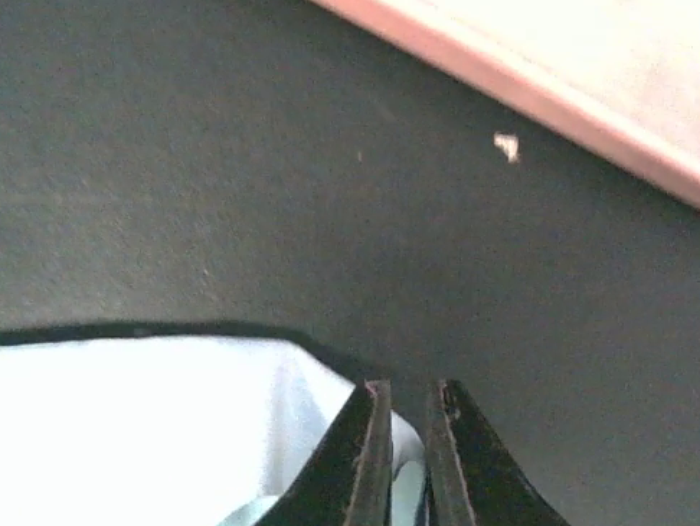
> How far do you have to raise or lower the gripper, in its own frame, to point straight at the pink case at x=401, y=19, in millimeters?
58 millimeters up
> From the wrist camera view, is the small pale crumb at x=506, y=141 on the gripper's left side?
no
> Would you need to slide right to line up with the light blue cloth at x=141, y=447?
no
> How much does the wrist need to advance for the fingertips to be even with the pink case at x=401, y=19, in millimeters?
45 millimeters
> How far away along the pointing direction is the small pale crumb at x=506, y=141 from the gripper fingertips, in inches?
1.9 inches
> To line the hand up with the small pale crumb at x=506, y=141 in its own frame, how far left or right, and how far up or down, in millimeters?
22 millimeters right, 31 millimeters up
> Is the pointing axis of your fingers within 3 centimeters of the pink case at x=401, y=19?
no
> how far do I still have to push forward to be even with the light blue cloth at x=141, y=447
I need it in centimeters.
0.5 centimeters
